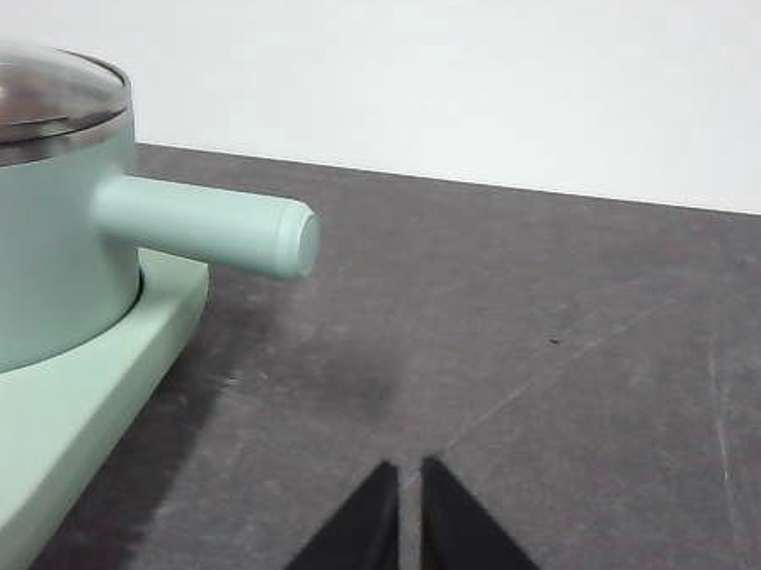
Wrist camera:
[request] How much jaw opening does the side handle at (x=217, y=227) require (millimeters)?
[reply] 29
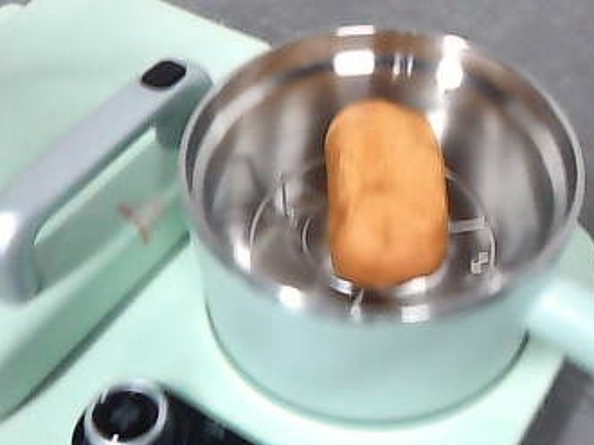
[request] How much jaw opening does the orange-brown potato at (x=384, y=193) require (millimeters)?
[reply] 48
